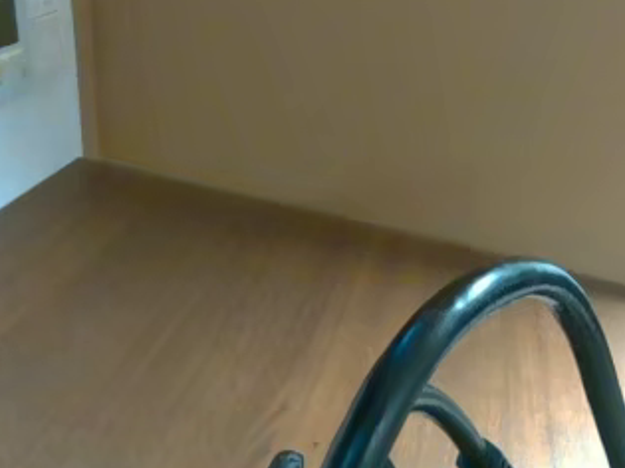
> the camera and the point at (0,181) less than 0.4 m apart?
no
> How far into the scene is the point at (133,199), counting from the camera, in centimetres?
88.0
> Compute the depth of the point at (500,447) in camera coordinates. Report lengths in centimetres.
56.3
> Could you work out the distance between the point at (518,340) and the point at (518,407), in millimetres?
111
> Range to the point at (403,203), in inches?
34.6
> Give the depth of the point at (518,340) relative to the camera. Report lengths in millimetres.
705
